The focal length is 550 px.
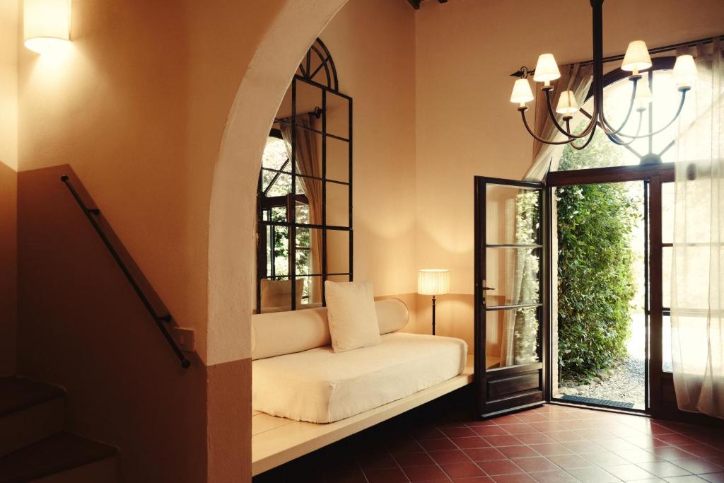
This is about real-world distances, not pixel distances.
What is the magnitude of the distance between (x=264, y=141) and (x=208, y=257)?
0.56 metres

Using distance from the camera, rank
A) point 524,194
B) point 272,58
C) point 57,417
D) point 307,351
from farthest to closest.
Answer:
point 524,194 > point 307,351 > point 57,417 > point 272,58

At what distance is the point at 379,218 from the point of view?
5.59 m

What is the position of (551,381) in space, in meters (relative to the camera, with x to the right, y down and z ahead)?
(1.82, 1.34, 5.31)

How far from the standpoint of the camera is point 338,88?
16.9 feet

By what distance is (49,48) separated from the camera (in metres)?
2.92

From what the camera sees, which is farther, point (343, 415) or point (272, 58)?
point (343, 415)

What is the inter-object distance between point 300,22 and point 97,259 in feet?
5.10

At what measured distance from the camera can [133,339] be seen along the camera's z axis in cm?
259

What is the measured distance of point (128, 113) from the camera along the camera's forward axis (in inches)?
103

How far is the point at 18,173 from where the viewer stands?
10.4 feet

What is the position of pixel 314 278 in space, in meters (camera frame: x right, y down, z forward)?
(-0.41, 0.32, 4.78)

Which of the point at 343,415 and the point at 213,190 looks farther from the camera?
the point at 343,415

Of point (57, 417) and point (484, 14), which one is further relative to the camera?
point (484, 14)

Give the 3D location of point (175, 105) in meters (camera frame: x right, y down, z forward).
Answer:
(-0.82, -0.60, 2.45)

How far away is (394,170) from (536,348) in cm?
227

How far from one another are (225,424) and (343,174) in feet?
10.4

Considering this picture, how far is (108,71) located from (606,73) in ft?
13.9

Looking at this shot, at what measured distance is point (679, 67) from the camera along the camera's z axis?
10.4ft

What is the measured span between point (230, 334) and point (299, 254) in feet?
7.31

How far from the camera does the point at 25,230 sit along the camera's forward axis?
10.4 feet

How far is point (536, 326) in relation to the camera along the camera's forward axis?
17.0 ft

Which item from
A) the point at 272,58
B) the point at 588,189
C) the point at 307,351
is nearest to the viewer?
the point at 272,58
